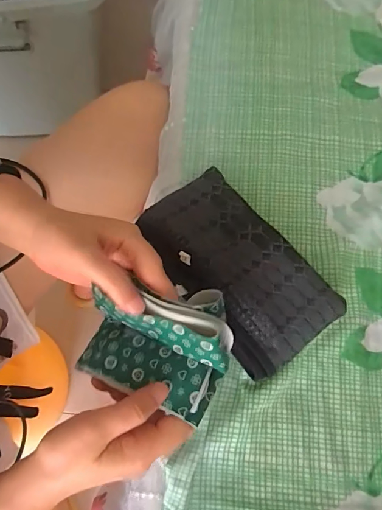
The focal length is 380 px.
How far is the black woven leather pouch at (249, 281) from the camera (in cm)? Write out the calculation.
Edge pixels: (169, 193), (304, 347)
Real size ≈ 18.8 cm
Apparent size = sqrt((304 - 169)^2 + (347 - 193)^2) = 205 px
Depth = focal length * real size / apparent size = 380 * 18.8 / 205 = 34.8 cm
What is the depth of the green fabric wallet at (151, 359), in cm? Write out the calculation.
Edge pixels: (75, 363), (229, 362)
Real size ≈ 11.2 cm
Apparent size = sqrt((229 - 75)^2 + (363 - 362)^2) = 154 px
Depth = focal length * real size / apparent size = 380 * 11.2 / 154 = 27.6 cm
